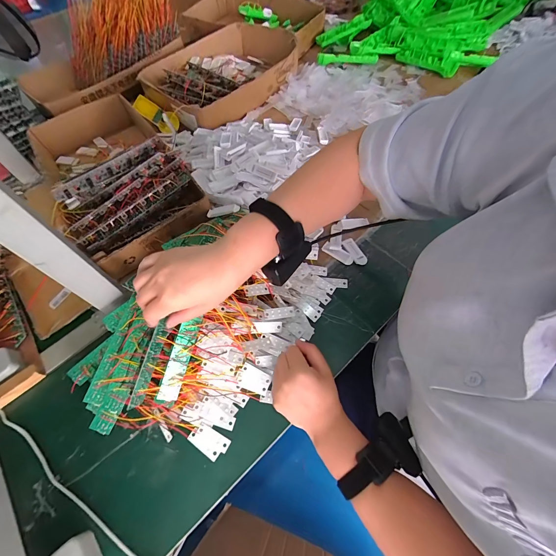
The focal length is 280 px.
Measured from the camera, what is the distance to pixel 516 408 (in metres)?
0.194

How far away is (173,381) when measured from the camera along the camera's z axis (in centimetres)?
36.5

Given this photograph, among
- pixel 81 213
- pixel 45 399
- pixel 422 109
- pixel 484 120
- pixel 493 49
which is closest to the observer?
pixel 484 120

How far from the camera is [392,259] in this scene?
50.3 centimetres

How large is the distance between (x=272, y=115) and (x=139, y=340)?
0.636m

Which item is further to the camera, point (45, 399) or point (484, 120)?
point (45, 399)

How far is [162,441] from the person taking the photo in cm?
38.3

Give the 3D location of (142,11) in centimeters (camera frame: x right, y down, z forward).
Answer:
(-36.1, -71.2, 75.6)

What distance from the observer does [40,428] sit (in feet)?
1.303

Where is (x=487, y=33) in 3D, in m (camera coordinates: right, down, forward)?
(0.560, -0.656, 0.760)

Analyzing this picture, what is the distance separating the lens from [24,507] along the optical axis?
1.161 ft

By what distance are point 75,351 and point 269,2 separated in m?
1.178

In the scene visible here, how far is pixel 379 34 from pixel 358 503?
1085 mm

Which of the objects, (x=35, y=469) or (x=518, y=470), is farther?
(x=35, y=469)

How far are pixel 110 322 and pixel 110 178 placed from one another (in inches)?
9.29

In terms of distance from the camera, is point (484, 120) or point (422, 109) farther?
point (422, 109)

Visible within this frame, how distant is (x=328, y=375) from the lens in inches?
14.97

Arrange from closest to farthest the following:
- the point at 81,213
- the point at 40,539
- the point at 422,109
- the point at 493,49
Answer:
the point at 422,109 < the point at 40,539 < the point at 81,213 < the point at 493,49

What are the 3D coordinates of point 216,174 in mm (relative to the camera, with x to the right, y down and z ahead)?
(-111, -188, 517)

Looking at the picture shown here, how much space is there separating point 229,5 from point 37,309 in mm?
1181

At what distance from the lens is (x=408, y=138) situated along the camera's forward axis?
27.9 cm

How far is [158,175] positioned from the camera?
485mm

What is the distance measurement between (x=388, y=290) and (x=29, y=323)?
0.602m
